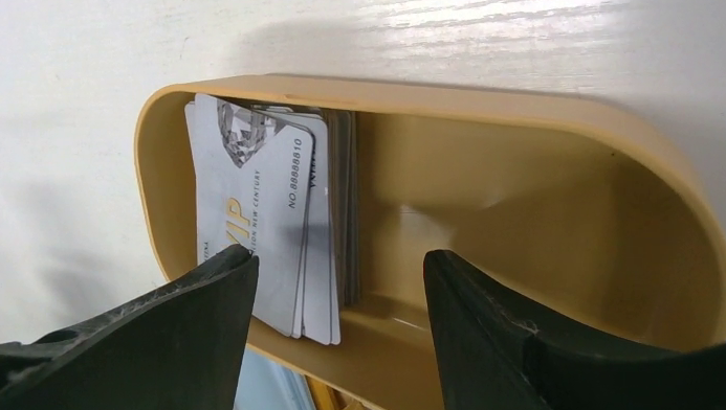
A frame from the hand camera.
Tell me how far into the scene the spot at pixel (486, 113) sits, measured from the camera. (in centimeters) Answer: 10.5 centimeters
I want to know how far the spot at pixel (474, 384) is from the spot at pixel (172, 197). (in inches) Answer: 5.7 inches
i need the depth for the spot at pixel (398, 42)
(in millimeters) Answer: 149 millimeters
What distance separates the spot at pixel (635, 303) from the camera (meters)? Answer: 0.136 meters
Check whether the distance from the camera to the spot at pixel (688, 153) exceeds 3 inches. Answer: Yes
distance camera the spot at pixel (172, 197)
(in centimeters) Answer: 18.7 centimeters
